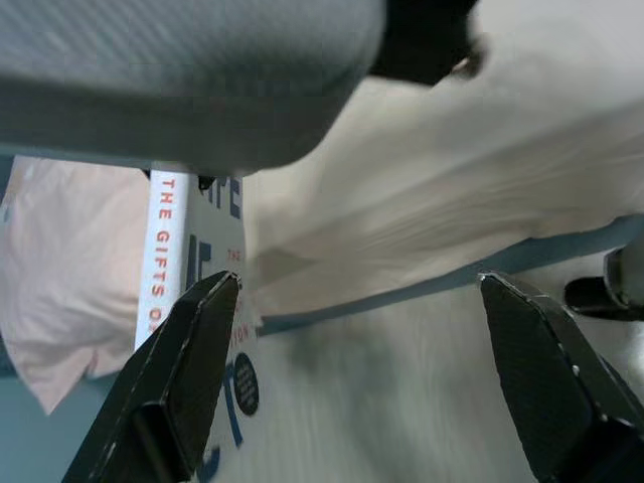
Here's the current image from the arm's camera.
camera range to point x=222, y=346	10.0 centimeters
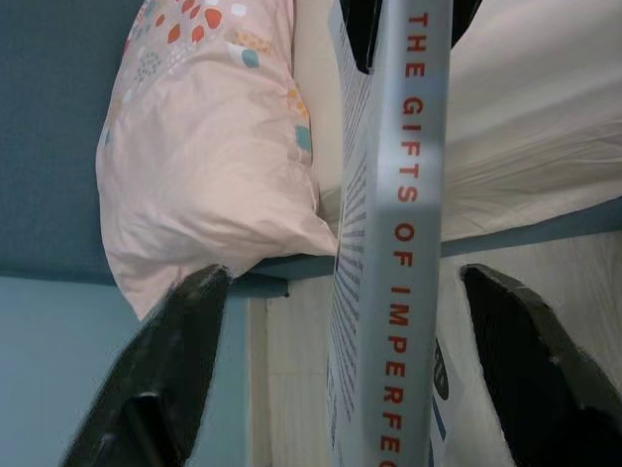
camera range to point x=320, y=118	53.9 centimeters
